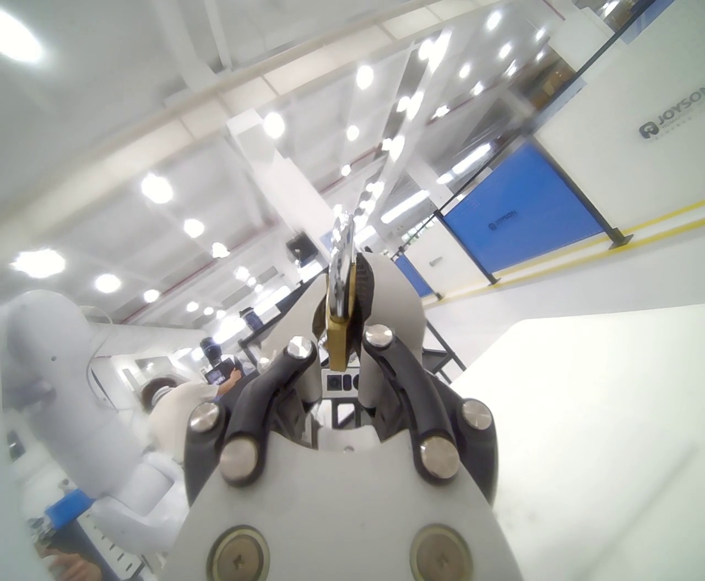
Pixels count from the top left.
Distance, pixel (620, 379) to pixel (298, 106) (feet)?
Roughly 11.5 feet.

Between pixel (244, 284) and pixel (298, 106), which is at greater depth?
Pixel (244, 284).

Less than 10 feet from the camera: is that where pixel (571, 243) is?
Yes.

